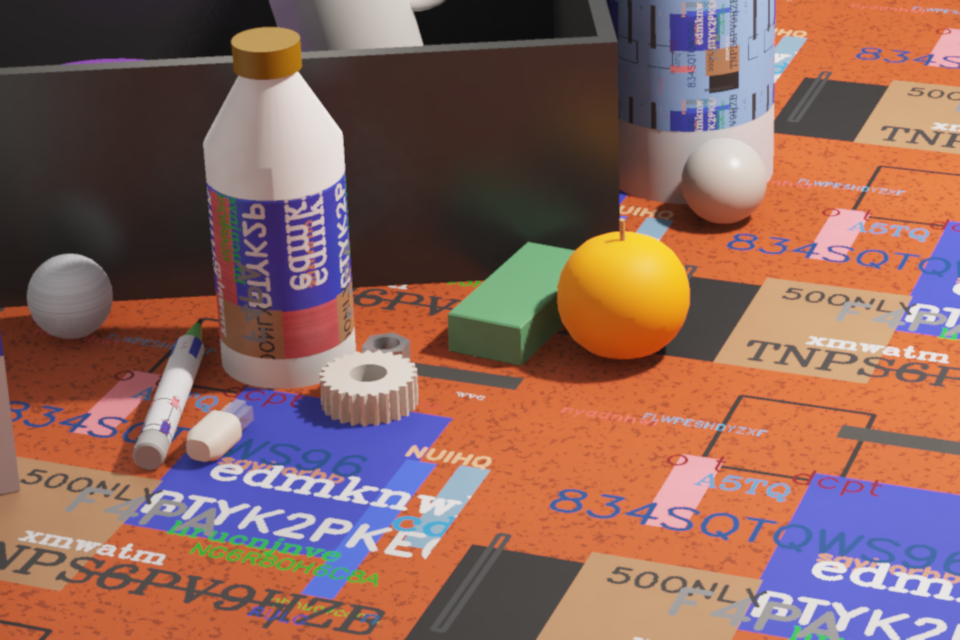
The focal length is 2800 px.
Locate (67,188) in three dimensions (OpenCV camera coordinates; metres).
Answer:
(-0.195, -0.062, 1.325)

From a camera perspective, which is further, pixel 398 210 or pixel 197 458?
pixel 398 210

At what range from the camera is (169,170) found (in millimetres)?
1324

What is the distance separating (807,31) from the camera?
1644mm

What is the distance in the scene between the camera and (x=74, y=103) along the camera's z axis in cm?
130.6

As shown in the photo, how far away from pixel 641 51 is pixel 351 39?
14.6cm

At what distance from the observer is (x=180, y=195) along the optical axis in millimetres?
1330

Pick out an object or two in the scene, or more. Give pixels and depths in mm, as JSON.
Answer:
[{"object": "bottle", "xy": [278, 220], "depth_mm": 1229}, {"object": "box", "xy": [511, 308], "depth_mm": 1286}]

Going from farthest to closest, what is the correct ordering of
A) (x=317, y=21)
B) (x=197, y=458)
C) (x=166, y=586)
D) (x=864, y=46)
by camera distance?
(x=864, y=46)
(x=317, y=21)
(x=197, y=458)
(x=166, y=586)

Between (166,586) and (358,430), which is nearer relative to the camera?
(166,586)

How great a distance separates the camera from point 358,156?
1.326 metres

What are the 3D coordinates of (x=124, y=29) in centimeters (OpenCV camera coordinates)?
(-20.3, -16.6, 159.9)

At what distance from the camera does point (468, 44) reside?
4.303 feet

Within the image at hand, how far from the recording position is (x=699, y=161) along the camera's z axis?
4.557ft

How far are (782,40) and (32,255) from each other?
505mm

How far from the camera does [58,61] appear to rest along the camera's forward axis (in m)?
1.606

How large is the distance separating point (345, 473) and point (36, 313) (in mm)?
195

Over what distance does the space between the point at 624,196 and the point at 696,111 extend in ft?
0.209
